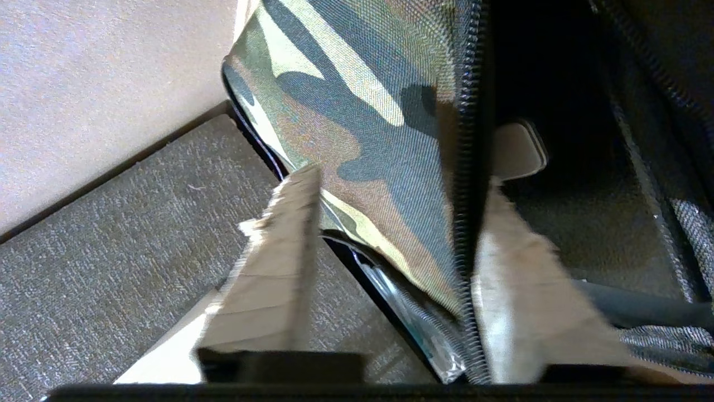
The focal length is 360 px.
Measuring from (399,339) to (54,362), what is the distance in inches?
23.77

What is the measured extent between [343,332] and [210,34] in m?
0.582

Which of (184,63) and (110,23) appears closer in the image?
(110,23)

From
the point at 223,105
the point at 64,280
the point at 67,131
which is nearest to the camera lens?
the point at 67,131

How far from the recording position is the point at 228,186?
65.7 cm

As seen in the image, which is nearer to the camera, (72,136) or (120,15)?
(120,15)

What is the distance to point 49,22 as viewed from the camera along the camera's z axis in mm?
262

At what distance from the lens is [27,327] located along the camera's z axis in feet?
1.728

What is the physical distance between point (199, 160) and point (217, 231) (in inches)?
5.20

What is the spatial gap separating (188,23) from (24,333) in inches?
20.30

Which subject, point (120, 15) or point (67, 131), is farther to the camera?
point (67, 131)

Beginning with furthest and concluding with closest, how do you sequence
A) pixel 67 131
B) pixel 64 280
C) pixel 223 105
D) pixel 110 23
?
pixel 223 105 > pixel 64 280 > pixel 67 131 > pixel 110 23

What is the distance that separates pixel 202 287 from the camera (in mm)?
622

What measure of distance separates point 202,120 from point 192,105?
0.077 metres

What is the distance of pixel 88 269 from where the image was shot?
0.562 meters

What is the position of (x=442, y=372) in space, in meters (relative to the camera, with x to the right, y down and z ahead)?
(0.171, 0.347, 0.728)

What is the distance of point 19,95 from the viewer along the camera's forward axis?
30.7cm

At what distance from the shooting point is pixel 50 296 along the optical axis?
0.540 meters

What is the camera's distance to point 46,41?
10.79 inches

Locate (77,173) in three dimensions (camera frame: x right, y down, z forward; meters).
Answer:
(-0.412, -0.041, 0.522)

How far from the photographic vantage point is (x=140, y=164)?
1.993 ft

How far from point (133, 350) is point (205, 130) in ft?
1.273

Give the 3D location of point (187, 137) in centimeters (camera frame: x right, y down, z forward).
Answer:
(-30.8, -11.6, 64.5)
